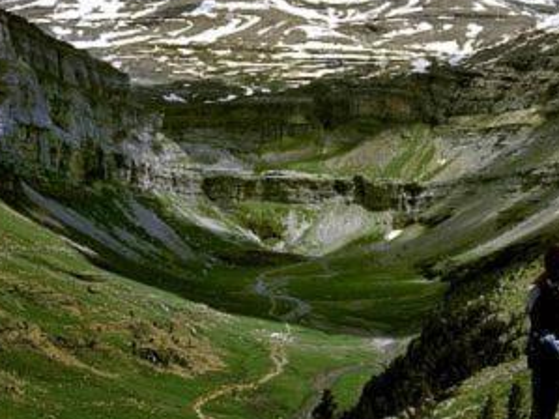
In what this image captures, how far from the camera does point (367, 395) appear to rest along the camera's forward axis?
70448 millimetres

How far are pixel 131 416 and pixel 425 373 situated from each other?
86.3 ft

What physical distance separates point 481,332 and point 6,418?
35.7m

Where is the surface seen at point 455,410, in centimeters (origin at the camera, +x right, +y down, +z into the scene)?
(764, 874, 3881)

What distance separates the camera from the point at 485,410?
30.9 meters

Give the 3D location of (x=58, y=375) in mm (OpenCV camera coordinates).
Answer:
(-19722, 14767, 78908)

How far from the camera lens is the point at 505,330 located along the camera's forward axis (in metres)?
60.7

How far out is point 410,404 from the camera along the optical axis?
53.4 meters

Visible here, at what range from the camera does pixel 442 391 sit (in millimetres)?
50891

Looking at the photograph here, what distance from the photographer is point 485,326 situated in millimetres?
66053

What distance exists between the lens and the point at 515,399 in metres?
29.6

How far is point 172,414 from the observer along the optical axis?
77.1m

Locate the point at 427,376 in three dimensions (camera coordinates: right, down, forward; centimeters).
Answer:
(993, 1124, 5990)

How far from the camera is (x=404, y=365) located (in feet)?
247
